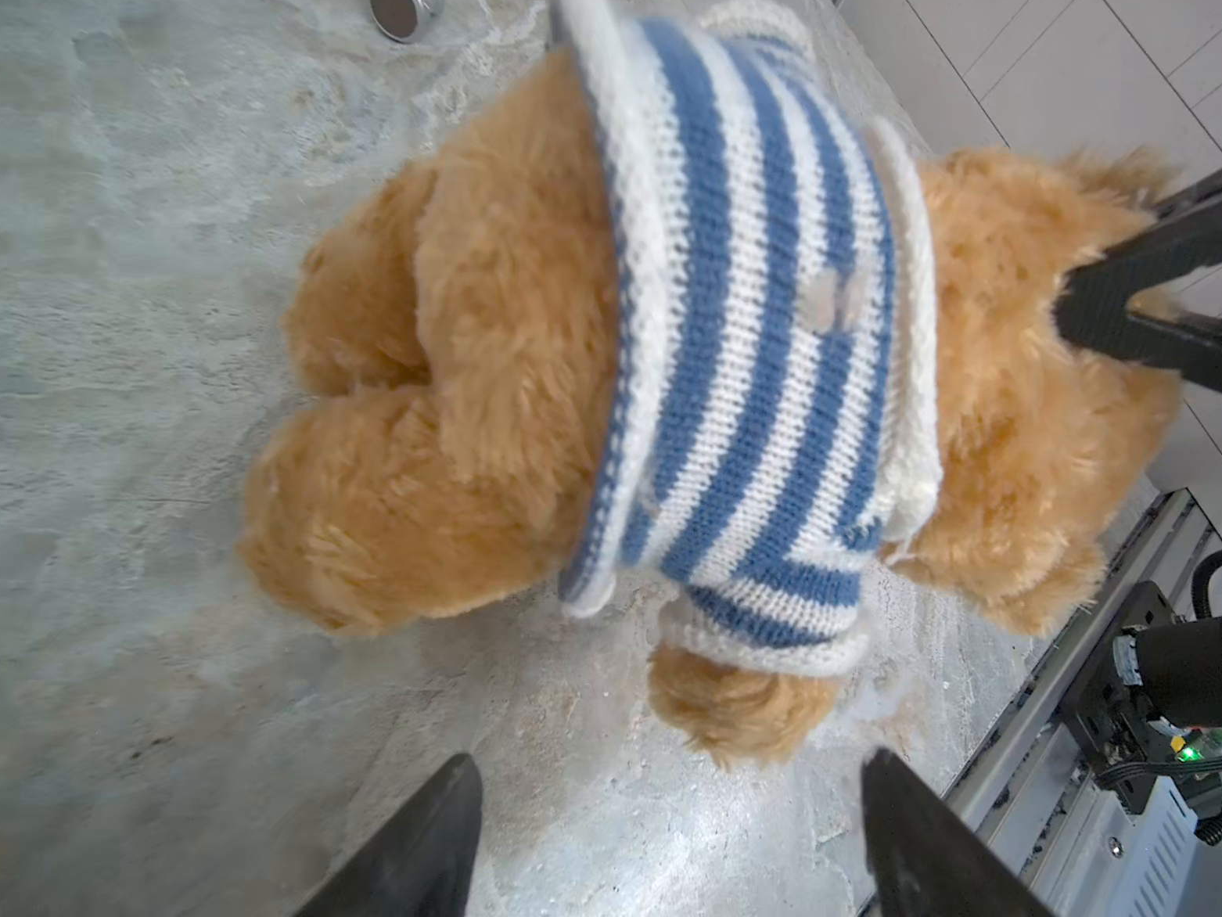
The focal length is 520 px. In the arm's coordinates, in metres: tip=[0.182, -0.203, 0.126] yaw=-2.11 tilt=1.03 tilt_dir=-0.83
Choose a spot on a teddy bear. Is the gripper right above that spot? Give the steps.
Teddy bear: at (672, 335)
Spot straight below the gripper: (517, 782)
Error right in the image ≈ -0.020 m, after correcting for the viewing angle (in raw pixels, the point is right of the landing spot)
Error up in the image ≈ 0.055 m
Image right, in the arm's axes = (cos(yaw), sin(yaw)) = (cos(-2.11), sin(-2.11)) = (-0.513, -0.858)
Image up, in the arm's axes = (-sin(yaw), cos(yaw)) = (0.858, -0.513)
Move = error right * image right + error up * image up = -0.020 * (-0.513, -0.858) + 0.055 * (0.858, -0.513) = (0.057, -0.011) m
Target = tip + move = (0.182, -0.203) + (0.057, -0.011) = (0.239, -0.214) m
Length of the move = sqrt(0.057^2 + (-0.011)^2) = 0.058 m
Lined up (within 0.02 m)? 0.058 >= 0.02, so no
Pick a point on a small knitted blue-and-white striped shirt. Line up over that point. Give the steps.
Small knitted blue-and-white striped shirt: at (770, 455)
Spot straight below the gripper: (517, 782)
Error right in the image ≈ 0.004 m
Error up in the image ≈ 0.046 m
Image right, in the arm's axes = (cos(yaw), sin(yaw)) = (cos(-2.11), sin(-2.11)) = (-0.513, -0.858)
Image up, in the arm's axes = (-sin(yaw), cos(yaw)) = (0.858, -0.513)
Move = error right * image right + error up * image up = 0.004 * (-0.513, -0.858) + 0.046 * (0.858, -0.513) = (0.037, -0.027) m
Target = tip + move = (0.182, -0.203) + (0.037, -0.027) = (0.219, -0.230) m
Length of the move = sqrt(0.037^2 + (-0.027)^2) = 0.046 m
Already lined up (within 0.02 m)? 0.046 >= 0.02, so no
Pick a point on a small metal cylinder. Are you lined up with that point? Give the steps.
Small metal cylinder: at (411, 12)
Spot straight below the gripper: (517, 782)
Error right in the image ≈ -0.111 m
Error up in the image ≈ 0.346 m
Image right, in the arm's axes = (cos(yaw), sin(yaw)) = (cos(-2.11), sin(-2.11)) = (-0.513, -0.858)
Image up, in the arm's axes = (-sin(yaw), cos(yaw)) = (0.858, -0.513)
Move = error right * image right + error up * image up = -0.111 * (-0.513, -0.858) + 0.346 * (0.858, -0.513) = (0.354, -0.082) m
Target = tip + move = (0.182, -0.203) + (0.354, -0.082) = (0.536, -0.285) m
Length of the move = sqrt(0.354^2 + (-0.082)^2) = 0.363 m
Lined up (within 0.02 m)? 0.363 >= 0.02, so no
